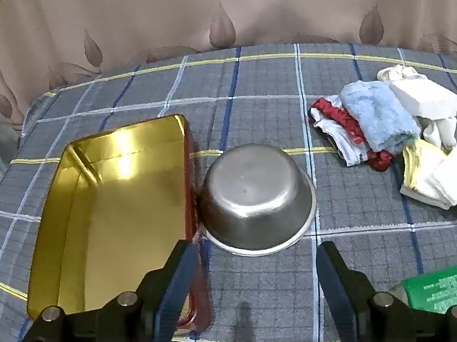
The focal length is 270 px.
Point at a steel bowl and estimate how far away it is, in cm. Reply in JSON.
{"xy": [258, 201], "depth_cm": 23.8}
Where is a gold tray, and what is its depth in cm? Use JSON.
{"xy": [117, 213], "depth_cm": 28.5}
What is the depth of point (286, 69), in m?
0.431
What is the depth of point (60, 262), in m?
0.238
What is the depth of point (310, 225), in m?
0.262
